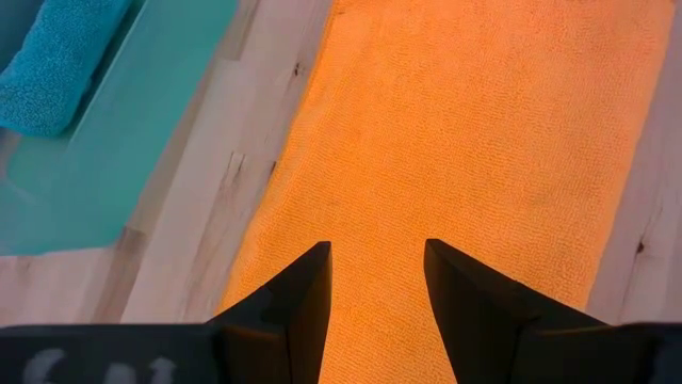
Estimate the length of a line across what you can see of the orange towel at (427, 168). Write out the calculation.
True size ≈ 20.5 cm
Edge pixels: (292, 126), (610, 227)
Size in the image = √((610 - 292)² + (227 - 126)²) = 334 px
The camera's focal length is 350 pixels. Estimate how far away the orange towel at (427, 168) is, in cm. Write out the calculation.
Distance from the camera = focal length · true size / size in the image = 350 · 20.5 / 334 = 21.5 cm
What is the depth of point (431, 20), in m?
0.241
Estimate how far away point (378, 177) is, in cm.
22.5
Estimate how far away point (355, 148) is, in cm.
23.5
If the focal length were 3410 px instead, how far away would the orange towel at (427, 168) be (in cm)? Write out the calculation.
Distance from the camera = focal length · true size / size in the image = 3410 · 20.5 / 334 = 209.3 cm
